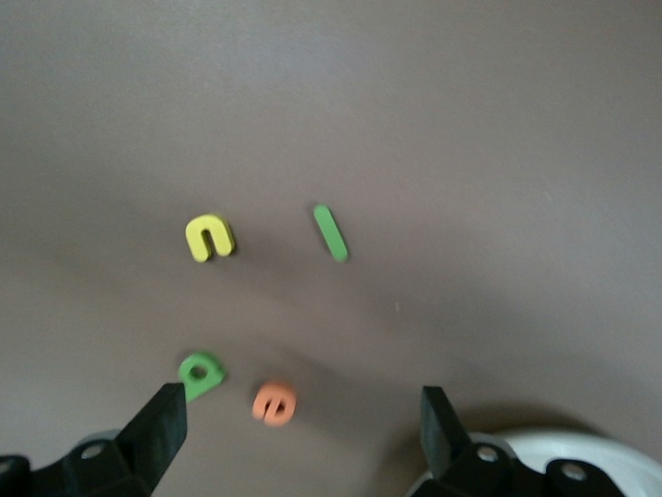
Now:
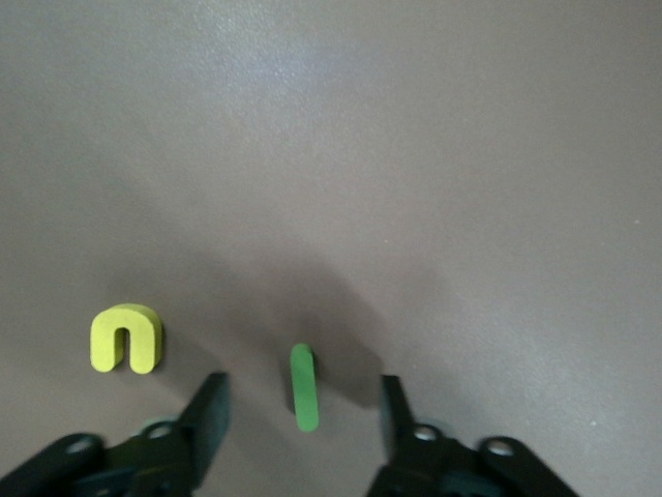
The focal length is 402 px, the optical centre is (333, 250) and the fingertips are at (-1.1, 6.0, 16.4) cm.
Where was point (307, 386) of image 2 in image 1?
[331, 228]
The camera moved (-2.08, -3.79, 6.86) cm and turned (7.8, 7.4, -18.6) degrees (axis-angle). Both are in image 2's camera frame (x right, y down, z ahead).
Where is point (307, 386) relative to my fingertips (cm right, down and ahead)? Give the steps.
Same point in image 1: (331, 228)
Lens distortion: small
Corrected for the turn = (331, 228) rotated by (-7.8, -7.4, 18.6) degrees = (278, 274)
Disparity in y = 274 - 386 = -112 px
Pixels from centre = 274 - 250 = 24 px
Depth = (focal length · move down - pixels from centre · move ahead) / disparity = (402 · (-3.79) - 24 · 6.86) / (-112) = (-1523.58 - 164.64) / (-112) = -1688.22 / (-112) = 15.1 cm
Right of the camera = (x - centre x) · depth / focal length = (307 - 333) · 15.1 / 402 = -1.0 cm
Down from the camera = (y - centre y) · depth / focal length = (386 - 250) · 15.1 / 402 = 5.1 cm
Offset = (right, down, depth) - fingertips = (-1.0, 5.1, 15.1) - (-1.1, 6.0, 16.4) = (0.1, -0.9, -1.3) cm
If I closed now, would that point be between the fingertips? maybe
